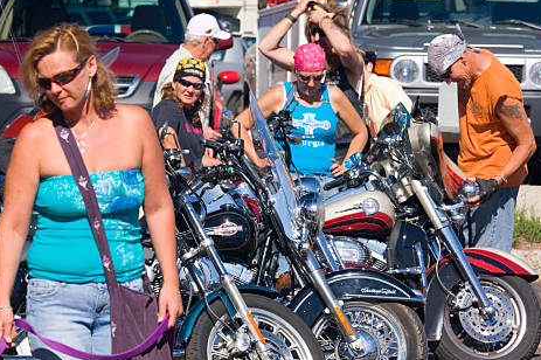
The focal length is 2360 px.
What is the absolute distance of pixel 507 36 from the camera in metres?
21.2

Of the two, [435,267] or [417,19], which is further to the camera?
[417,19]

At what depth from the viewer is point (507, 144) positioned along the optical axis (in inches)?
520

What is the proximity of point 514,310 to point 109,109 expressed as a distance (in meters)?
4.82

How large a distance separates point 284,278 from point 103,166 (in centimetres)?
379

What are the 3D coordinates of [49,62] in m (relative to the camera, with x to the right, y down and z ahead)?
(-0.71, -0.38, 7.54)

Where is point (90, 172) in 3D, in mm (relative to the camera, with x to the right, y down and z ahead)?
(-579, -24, 7570)

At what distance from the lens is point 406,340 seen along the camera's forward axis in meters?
10.8

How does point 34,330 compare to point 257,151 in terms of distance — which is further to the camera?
point 257,151

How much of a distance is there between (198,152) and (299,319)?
8.20 feet

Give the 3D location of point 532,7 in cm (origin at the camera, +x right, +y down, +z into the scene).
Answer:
(250, -165, 2253)

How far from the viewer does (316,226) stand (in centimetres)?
1066

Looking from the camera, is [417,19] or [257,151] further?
[417,19]

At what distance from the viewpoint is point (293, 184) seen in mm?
10914

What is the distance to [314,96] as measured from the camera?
1400 cm

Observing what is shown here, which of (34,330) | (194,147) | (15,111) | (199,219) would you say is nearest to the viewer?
(34,330)

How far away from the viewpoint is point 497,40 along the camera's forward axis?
2082 centimetres

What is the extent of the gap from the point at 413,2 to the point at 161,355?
1481 centimetres

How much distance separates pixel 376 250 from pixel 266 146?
75.0 inches

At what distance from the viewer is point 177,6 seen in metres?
22.1

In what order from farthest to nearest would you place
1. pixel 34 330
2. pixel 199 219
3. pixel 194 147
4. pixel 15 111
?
pixel 15 111 → pixel 194 147 → pixel 199 219 → pixel 34 330

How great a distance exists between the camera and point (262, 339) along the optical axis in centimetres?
983

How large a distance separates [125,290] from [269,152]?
311cm
